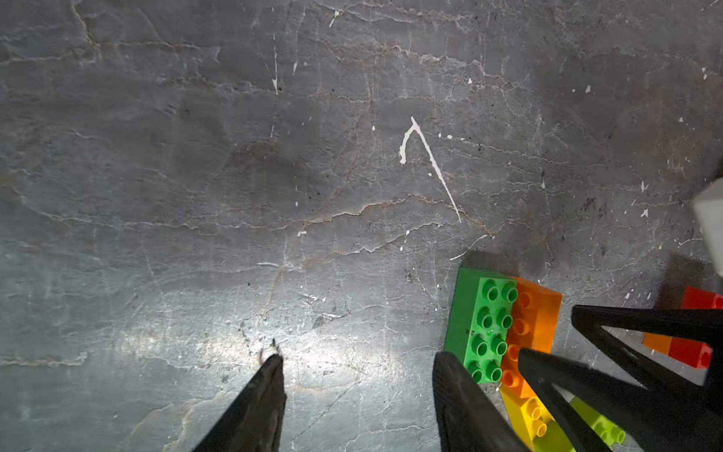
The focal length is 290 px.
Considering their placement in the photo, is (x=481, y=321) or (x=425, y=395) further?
(x=425, y=395)

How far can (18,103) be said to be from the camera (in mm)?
104

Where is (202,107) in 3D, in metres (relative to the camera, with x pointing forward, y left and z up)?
(0.125, 0.069, 0.049)

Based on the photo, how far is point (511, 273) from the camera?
212 millimetres

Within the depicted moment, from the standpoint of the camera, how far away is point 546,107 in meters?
0.20

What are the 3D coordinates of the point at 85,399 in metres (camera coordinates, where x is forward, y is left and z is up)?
(0.128, 0.117, -0.068)

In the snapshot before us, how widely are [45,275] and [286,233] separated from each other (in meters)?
0.09

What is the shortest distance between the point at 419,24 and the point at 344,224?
0.363ft

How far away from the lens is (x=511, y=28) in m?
0.18

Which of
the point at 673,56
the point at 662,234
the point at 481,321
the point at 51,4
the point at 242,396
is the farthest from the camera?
the point at 662,234

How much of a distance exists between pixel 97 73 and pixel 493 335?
0.23m

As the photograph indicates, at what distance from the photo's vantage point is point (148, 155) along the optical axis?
4.76 inches

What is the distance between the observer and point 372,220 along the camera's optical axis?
0.16 metres

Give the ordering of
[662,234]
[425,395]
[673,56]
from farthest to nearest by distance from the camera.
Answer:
[662,234] > [673,56] > [425,395]

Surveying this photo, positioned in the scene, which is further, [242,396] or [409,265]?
[409,265]

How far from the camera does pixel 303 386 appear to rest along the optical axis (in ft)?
0.54

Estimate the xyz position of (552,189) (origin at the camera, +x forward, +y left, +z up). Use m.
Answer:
(0.214, -0.141, 0.025)

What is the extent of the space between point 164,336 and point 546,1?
0.29m

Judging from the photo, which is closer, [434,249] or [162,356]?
[162,356]

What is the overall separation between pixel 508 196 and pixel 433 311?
89mm

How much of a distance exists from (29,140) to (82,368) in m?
0.09

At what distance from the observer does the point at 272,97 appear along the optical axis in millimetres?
134

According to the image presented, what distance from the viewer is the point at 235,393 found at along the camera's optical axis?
0.496ft
